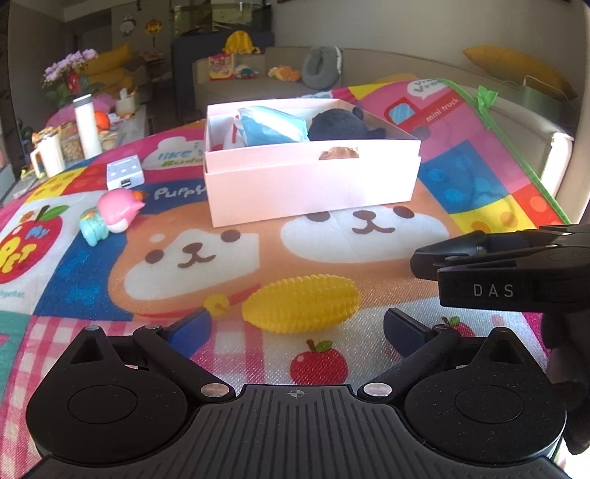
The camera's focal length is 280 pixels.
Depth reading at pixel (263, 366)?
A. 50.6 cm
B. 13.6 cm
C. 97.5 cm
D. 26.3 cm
B
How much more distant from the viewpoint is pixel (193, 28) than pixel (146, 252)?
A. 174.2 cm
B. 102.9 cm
A
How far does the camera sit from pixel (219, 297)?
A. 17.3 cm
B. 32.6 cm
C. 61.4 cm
A
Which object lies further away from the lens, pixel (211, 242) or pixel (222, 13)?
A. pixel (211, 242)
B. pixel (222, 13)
B
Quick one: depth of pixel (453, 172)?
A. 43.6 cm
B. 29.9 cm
B
